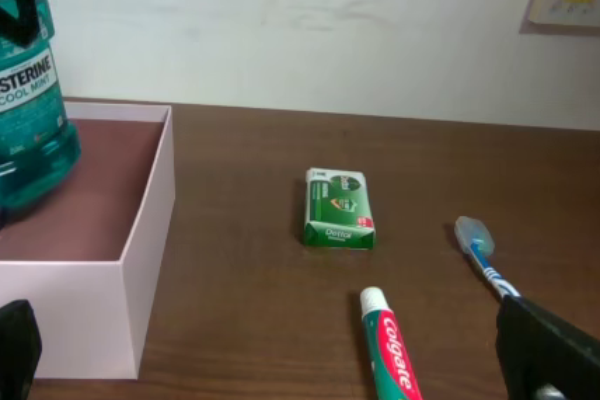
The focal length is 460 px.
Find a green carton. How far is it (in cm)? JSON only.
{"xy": [339, 228], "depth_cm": 36.5}
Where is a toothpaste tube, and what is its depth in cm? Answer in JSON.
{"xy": [390, 362], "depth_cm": 26.3}
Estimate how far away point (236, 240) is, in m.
0.379
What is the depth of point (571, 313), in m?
0.328
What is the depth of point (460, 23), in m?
0.573
